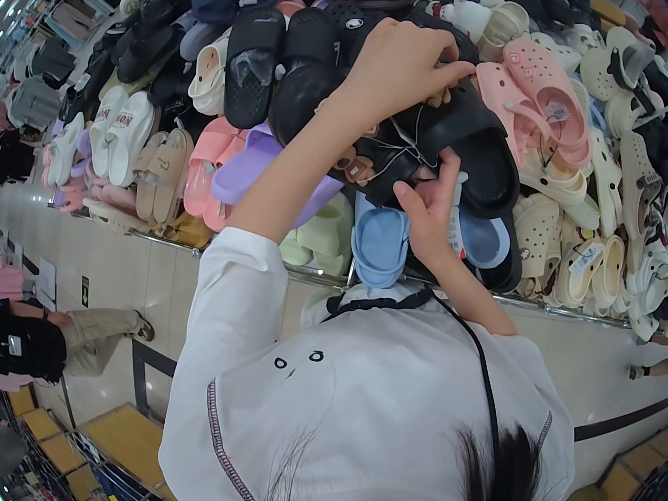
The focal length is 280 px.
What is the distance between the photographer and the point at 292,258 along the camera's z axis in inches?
26.30

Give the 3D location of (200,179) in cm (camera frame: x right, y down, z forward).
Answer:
(-30.2, -16.4, 56.1)

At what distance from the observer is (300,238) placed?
55.3 centimetres

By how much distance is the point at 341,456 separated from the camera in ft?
0.47

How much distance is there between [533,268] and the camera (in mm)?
455

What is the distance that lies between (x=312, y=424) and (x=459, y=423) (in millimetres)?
117

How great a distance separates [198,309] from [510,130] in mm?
458

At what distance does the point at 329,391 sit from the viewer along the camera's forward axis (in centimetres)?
19.4

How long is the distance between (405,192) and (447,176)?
48 millimetres

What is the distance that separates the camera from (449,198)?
251 mm

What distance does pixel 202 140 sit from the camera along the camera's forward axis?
53.8 cm

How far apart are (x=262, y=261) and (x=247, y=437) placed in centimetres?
16.7

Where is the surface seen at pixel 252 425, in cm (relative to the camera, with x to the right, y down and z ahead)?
(-5.4, 12.0, 15.4)

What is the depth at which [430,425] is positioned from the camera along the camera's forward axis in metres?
0.17

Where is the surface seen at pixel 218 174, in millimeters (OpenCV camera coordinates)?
(-200, -134, 438)

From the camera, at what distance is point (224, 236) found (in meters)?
0.27
